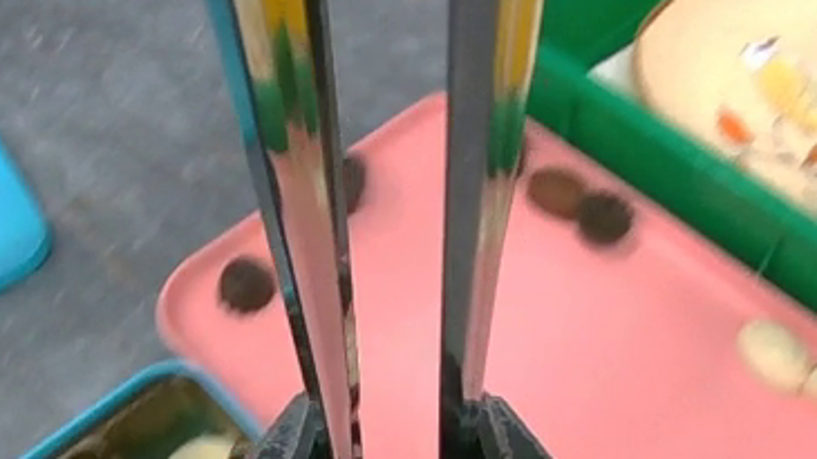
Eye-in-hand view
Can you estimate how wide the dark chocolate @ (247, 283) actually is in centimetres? To fit around the dark chocolate @ (247, 283), the fingers should spread 3 centimeters.
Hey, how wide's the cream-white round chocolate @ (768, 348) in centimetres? The cream-white round chocolate @ (768, 348) is approximately 3 centimeters in width.
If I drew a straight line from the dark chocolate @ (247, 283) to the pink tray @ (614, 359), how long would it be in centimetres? Between the dark chocolate @ (247, 283) and the pink tray @ (614, 359), the distance is 18 centimeters.
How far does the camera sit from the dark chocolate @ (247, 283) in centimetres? The scene depth at the dark chocolate @ (247, 283) is 42 centimeters.
